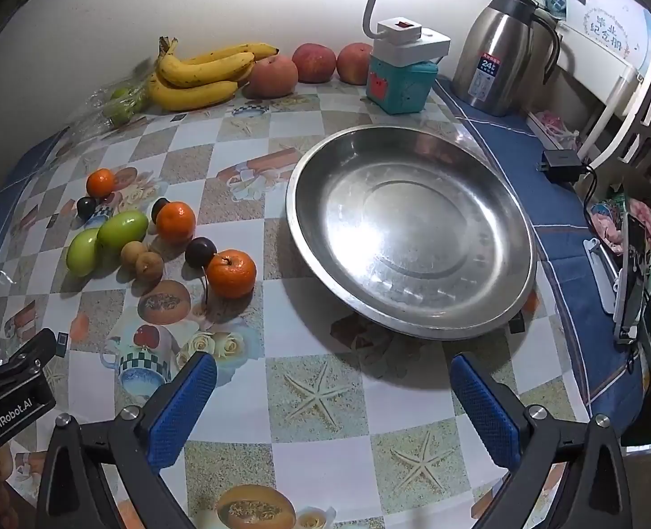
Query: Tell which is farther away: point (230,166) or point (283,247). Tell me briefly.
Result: The more distant is point (230,166).
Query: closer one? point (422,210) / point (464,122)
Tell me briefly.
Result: Pretty sure it's point (422,210).
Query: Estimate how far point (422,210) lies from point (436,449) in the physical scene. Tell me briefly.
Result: I get 8.5 inches.
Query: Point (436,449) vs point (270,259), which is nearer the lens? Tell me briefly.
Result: Point (436,449) is nearer the lens.
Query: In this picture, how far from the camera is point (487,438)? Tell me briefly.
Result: That's 2.5 inches.
